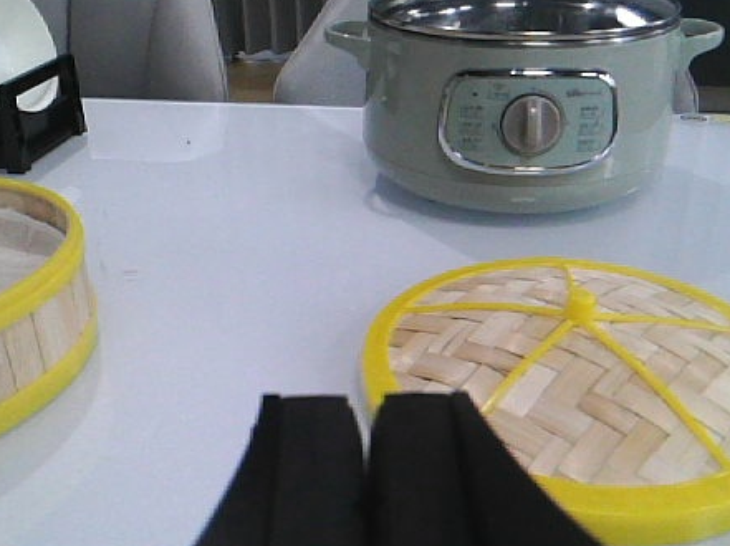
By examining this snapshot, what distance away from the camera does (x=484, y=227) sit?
0.61 meters

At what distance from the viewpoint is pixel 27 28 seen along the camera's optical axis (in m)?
0.76

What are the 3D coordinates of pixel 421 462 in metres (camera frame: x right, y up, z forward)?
(0.007, -0.023, 0.099)

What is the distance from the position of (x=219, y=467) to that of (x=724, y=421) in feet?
0.75

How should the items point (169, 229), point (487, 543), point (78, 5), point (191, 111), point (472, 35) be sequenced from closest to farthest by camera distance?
1. point (487, 543)
2. point (472, 35)
3. point (169, 229)
4. point (191, 111)
5. point (78, 5)

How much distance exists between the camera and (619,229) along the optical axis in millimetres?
602

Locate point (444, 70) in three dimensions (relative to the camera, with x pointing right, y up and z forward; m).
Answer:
(0.055, 0.140, 0.557)

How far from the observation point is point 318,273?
548mm

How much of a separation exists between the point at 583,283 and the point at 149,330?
254 millimetres

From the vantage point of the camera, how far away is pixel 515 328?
0.41 meters

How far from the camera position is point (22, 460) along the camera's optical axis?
388 mm

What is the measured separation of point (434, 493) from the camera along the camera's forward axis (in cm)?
9.3

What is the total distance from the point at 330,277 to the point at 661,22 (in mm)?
287

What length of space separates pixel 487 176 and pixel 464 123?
0.04 metres

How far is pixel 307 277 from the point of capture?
543mm

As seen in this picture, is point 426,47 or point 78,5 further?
point 78,5

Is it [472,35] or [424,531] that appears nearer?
[424,531]

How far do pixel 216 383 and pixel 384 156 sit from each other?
10.21 inches

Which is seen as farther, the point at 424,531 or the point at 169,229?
the point at 169,229

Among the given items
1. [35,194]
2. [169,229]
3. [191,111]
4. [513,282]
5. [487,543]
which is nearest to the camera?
[487,543]

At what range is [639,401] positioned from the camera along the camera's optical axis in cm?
37.1

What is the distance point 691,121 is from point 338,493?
0.82m

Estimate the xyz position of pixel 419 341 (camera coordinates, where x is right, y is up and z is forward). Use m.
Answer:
(0.028, -0.036, 0.425)
